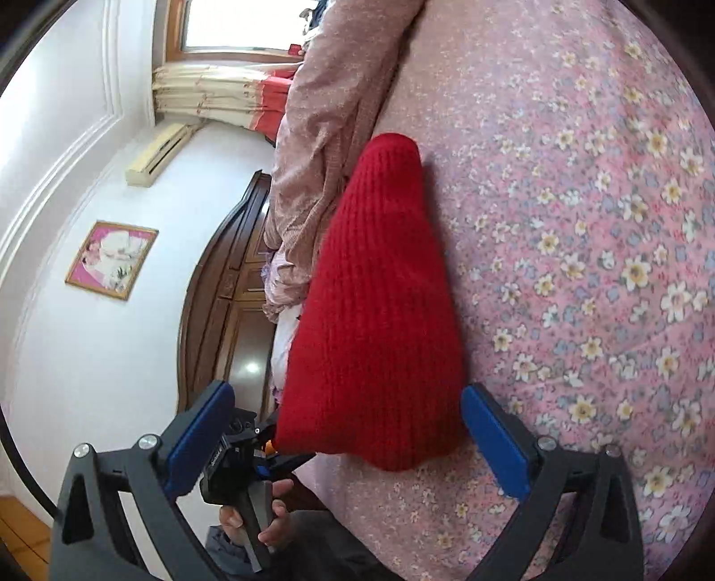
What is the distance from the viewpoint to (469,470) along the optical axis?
10.7 cm

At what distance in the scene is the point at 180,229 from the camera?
160.9cm

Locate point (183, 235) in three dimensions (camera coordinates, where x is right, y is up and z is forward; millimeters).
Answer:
(-1110, 478, 1603)

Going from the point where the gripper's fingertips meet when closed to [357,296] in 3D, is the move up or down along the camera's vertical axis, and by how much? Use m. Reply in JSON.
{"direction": "up", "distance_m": 0.041}

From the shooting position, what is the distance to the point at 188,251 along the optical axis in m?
1.564

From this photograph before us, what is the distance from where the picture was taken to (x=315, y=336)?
0.150 meters

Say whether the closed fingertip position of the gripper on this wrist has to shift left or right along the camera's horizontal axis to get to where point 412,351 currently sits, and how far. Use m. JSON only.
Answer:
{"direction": "right", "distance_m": 0.030}

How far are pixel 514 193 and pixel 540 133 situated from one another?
1.47 inches

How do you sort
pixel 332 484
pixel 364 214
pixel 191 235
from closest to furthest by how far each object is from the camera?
pixel 364 214 < pixel 332 484 < pixel 191 235

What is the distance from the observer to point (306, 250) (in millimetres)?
700

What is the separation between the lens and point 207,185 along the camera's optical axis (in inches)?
72.53

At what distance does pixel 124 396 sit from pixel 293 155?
1490mm

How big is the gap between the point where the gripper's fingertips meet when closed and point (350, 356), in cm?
1.2

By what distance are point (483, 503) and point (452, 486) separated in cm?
2.6

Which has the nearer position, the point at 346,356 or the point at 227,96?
the point at 346,356

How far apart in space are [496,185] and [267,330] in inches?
52.03

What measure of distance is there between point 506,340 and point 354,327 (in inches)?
2.90

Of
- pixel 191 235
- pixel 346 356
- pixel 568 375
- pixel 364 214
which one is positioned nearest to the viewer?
pixel 568 375

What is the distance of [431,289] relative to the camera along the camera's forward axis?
0.462 feet

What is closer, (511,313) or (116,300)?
(511,313)

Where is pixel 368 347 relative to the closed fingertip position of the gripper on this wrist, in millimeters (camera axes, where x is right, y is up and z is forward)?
(10, 16, 1)

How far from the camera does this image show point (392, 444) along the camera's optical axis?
123mm

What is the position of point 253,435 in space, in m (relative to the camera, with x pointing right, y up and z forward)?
(-0.086, -0.121, 0.225)

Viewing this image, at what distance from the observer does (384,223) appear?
0.154 m

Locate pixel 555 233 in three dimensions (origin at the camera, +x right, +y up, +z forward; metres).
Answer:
(0.086, 0.030, 0.086)

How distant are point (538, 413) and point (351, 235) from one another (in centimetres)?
13.2

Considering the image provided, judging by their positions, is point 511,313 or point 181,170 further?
point 181,170
